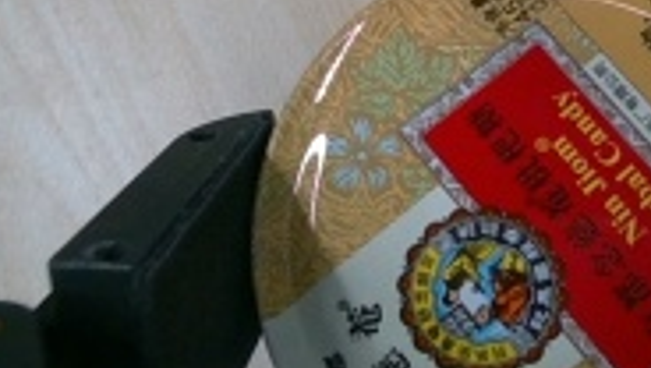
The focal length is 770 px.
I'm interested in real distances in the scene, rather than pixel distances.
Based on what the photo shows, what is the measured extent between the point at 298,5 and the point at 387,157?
68 millimetres

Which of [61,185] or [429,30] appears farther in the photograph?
[61,185]

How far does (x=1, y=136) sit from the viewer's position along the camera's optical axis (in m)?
0.149

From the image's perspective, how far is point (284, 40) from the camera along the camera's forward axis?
0.464 feet

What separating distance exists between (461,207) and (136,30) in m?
0.088

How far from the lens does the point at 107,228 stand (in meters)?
0.074

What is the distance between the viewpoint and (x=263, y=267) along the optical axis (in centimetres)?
8.6

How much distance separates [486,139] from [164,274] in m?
0.034

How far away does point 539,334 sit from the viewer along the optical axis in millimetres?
78

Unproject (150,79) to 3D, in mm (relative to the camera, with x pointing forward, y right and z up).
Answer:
(145, -31, 19)

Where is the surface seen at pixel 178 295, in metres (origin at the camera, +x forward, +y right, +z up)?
(0.073, -0.012, -0.010)

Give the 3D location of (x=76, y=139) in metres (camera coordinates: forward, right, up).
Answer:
(0.146, -0.043, 0.008)

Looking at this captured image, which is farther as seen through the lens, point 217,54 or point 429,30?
point 217,54

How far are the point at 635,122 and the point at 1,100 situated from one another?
116 millimetres

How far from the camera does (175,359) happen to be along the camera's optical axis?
0.074 metres

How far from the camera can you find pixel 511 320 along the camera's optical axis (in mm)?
79

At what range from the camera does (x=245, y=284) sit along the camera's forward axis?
0.293 ft

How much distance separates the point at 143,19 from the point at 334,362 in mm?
87

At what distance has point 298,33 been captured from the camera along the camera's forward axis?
14.1 cm
